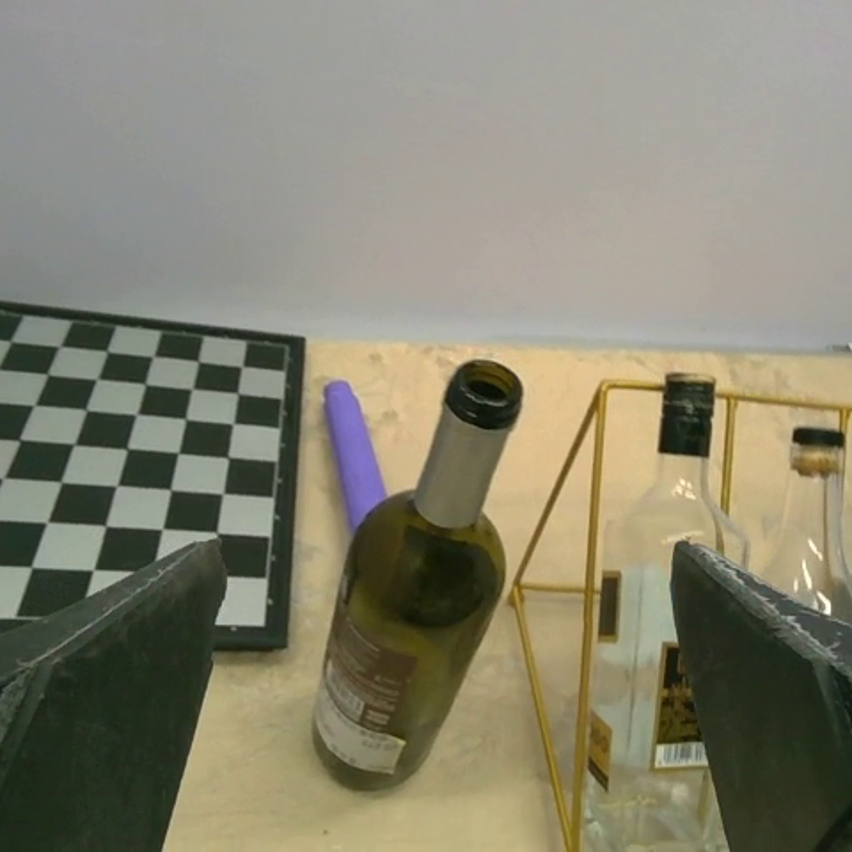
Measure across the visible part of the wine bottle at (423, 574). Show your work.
True size ~ 7.0 cm
Endpoints: (348, 555), (500, 595)
Size in pixels = sqrt((500 - 348)**2 + (595 - 555)**2) = 157 px
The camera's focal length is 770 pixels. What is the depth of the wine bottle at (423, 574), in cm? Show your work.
Distance = focal length * true size / size in pixels = 770 * 7.0 / 157 = 34.3 cm
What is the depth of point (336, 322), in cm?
75.6
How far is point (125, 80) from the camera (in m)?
0.562
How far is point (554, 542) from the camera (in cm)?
62.0
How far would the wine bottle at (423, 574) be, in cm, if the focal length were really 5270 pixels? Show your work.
Distance = focal length * true size / size in pixels = 5270 * 7.0 / 157 = 235.0 cm
